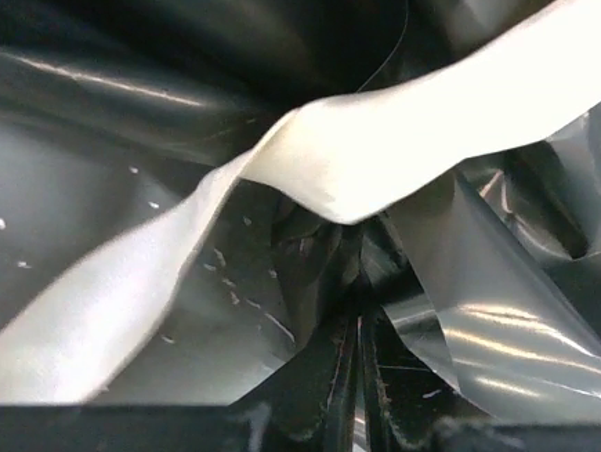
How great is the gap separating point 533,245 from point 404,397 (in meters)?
0.081

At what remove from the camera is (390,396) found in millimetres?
82

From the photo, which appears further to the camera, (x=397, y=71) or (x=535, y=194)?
(x=535, y=194)

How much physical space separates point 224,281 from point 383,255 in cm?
3.8

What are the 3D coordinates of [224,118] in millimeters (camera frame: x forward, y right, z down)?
(119, -16, -23)

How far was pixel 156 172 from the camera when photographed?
11.6 cm

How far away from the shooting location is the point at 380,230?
4.78 inches

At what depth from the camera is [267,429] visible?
38mm

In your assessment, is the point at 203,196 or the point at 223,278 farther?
the point at 223,278

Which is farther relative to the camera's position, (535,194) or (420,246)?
(535,194)

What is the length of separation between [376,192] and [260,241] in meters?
0.037

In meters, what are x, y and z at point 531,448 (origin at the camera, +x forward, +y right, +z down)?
(0.031, 0.014, 0.013)

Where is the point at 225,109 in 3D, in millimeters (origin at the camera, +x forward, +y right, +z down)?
(119, -16, -25)

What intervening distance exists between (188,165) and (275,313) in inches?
1.66

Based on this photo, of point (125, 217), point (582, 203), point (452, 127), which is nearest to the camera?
point (452, 127)

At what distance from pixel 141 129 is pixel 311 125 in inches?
1.48

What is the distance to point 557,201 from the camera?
13.7cm

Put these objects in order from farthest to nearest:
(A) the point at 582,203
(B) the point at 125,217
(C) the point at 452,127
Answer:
(A) the point at 582,203, (B) the point at 125,217, (C) the point at 452,127

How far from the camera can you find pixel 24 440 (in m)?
0.035

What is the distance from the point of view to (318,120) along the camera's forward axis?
9.8 centimetres

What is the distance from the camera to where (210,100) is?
0.386ft

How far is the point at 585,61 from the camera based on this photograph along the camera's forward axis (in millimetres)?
85

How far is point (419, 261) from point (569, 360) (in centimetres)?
5.2
